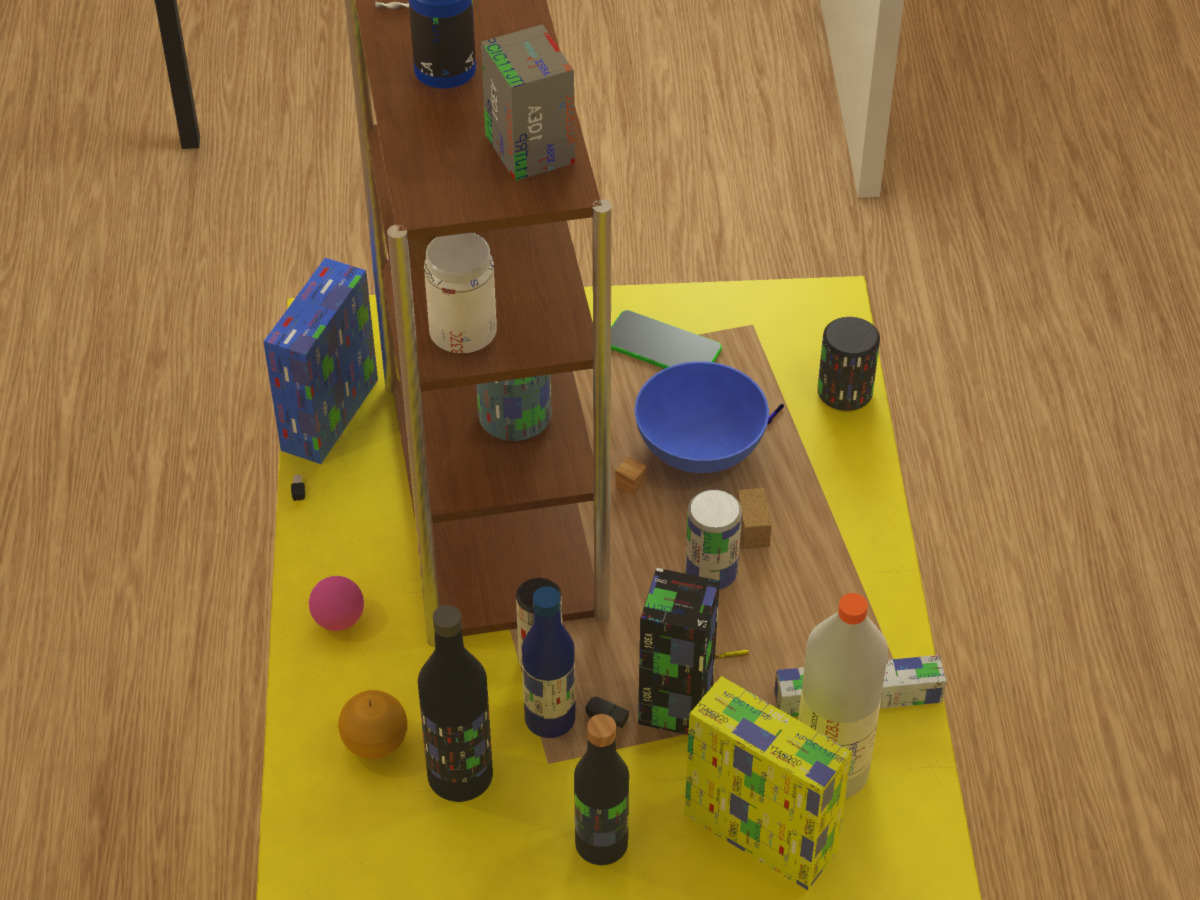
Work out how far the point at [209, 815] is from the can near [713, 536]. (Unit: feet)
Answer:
3.3
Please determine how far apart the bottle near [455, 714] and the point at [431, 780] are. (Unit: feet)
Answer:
0.5
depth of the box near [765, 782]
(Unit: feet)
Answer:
8.0
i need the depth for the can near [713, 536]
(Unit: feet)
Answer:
8.9
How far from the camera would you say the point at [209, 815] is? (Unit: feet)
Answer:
10.8
